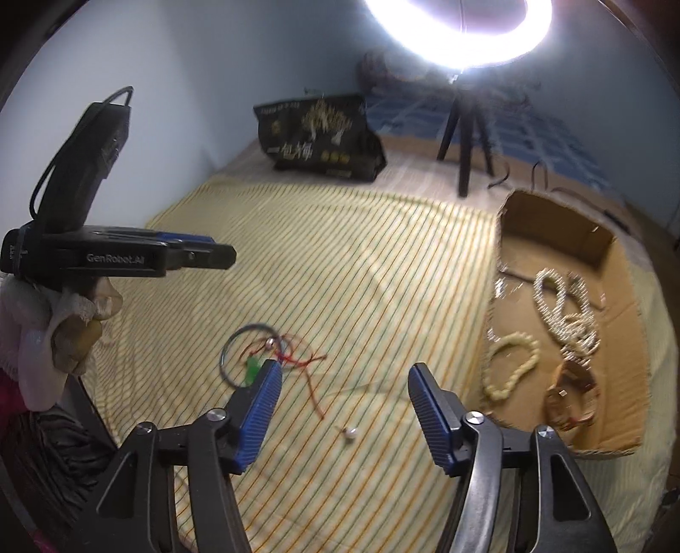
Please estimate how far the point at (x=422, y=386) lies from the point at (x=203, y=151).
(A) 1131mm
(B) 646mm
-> (B)
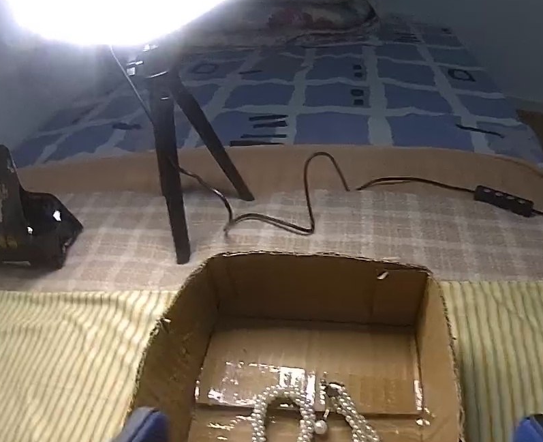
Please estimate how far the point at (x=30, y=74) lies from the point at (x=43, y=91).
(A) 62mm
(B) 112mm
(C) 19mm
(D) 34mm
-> (A)
